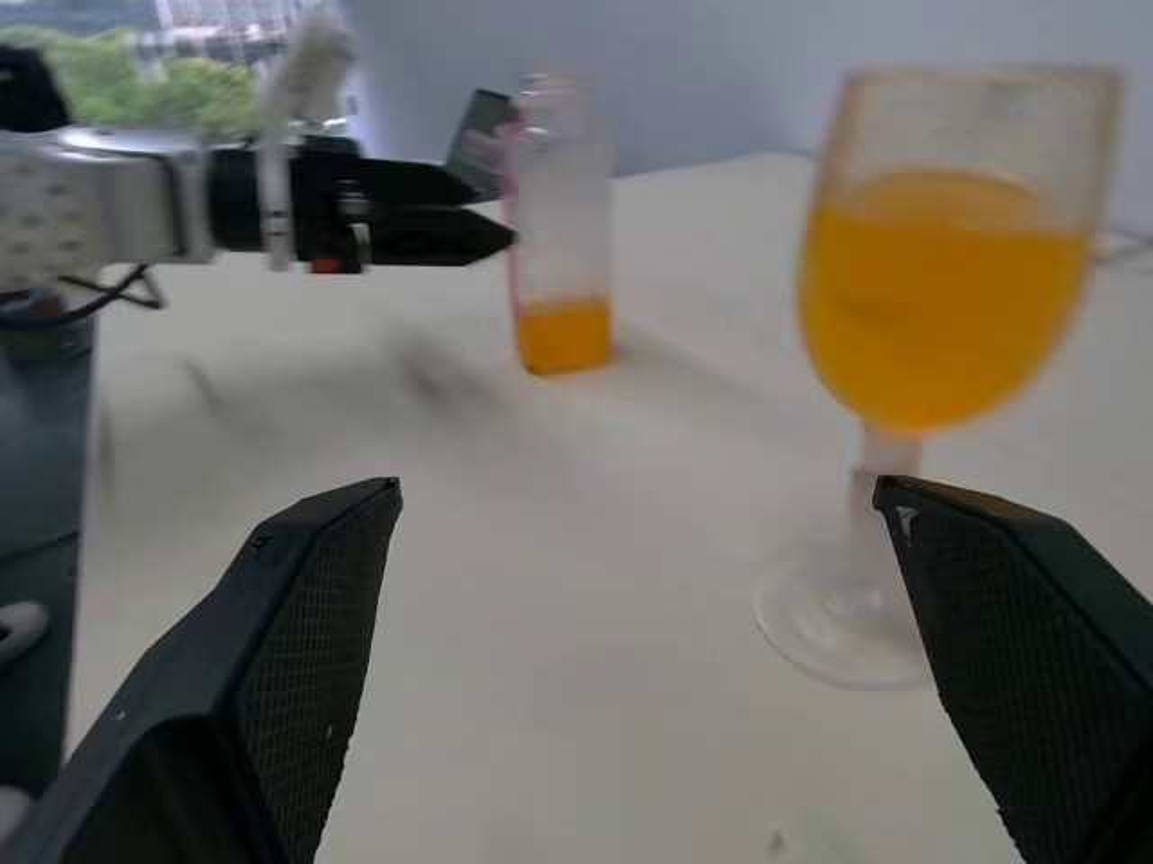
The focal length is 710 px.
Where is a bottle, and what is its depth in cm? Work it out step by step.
Position in the image: (559, 166)
Endpoints: (556, 74), (559, 371)
Apparent size = sqrt((559 - 556)**2 + (371 - 74)**2) = 297 px
Real size ~ 15.1 cm
Distance = focal length * real size / apparent size = 710 * 15.1 / 297 = 36.1 cm
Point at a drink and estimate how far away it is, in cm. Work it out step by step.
Position in the image: (894, 350)
Endpoints: (922, 430), (959, 172)
Apparent size = sqrt((959 - 922)**2 + (430 - 172)**2) = 261 px
Real size ~ 6.2 cm
Distance = focal length * real size / apparent size = 710 * 6.2 / 261 = 16.9 cm
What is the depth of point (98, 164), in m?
0.291
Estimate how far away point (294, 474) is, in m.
0.325
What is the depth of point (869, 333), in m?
0.172
